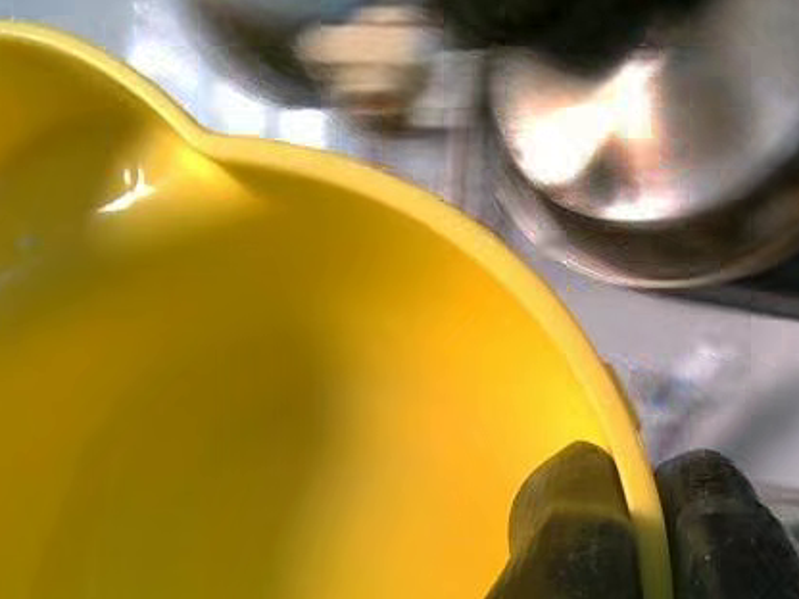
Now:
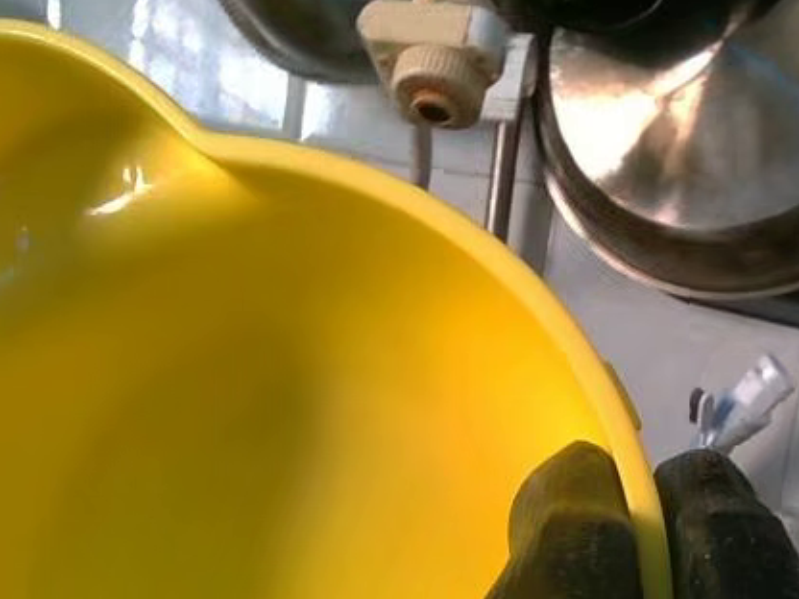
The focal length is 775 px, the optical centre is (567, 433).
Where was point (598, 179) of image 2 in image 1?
[548, 180]
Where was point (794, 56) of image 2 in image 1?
[720, 57]
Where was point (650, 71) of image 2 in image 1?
[590, 79]
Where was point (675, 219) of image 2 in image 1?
[620, 214]
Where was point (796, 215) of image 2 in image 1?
[732, 205]
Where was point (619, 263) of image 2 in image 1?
[570, 258]
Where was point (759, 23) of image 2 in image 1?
[687, 29]
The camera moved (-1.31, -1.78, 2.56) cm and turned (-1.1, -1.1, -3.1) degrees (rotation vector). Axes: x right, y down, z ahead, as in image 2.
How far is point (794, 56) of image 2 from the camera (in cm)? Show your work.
Match in image 1: (720, 57)
Lens distortion: small
Without the rotation = (720, 57) rotated by (1.1, 1.1, 3.1) degrees = (758, 46)
Disparity in x = 758 - 794 = -36 px
Pixels from centre = 758 - 567 = 191 px
Depth = (focal length × move right - pixels from centre × move ahead) / disparity = (775 × (-1.31) - 191 × 2.56) / (-36) = (-1015.25 - 488.96) / (-36) = -1504.21 / (-36) = 41.8 cm
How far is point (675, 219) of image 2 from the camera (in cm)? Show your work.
Match in image 1: (620, 214)
Lens distortion: small
Without the rotation = (620, 214) rotated by (1.1, 1.1, 3.1) degrees = (648, 201)
Disparity in x = 648 - 675 = -27 px
Pixels from centre = 648 - 567 = 81 px
Depth = (focal length × move right - pixels from centre × move ahead) / disparity = (775 × (-1.31) - 81 × 2.56) / (-27) = (-1015.25 - 207.36) / (-27) = -1222.61 / (-27) = 45.3 cm
